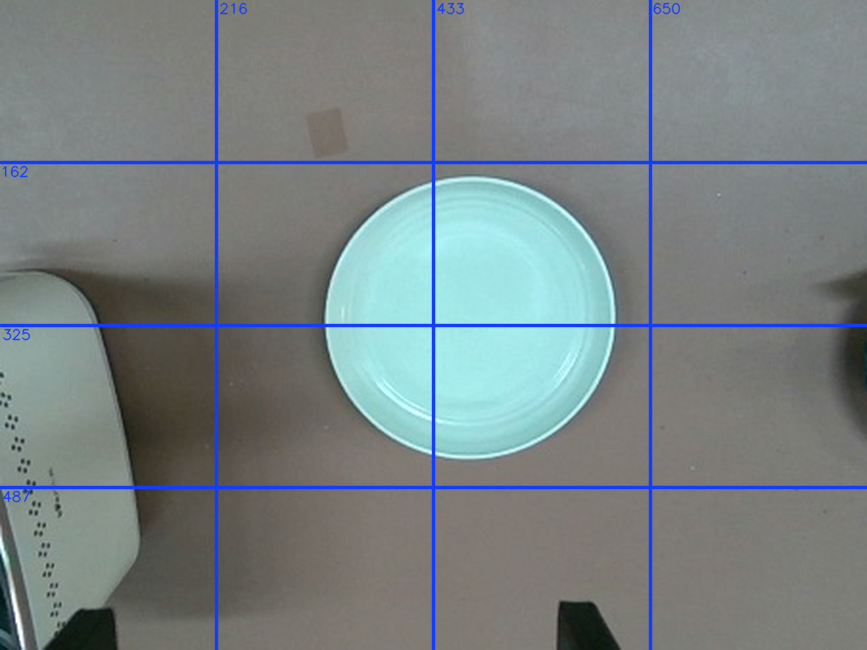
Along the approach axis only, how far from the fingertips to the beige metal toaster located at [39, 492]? 261 mm
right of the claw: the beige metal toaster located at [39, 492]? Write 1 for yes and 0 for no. 0
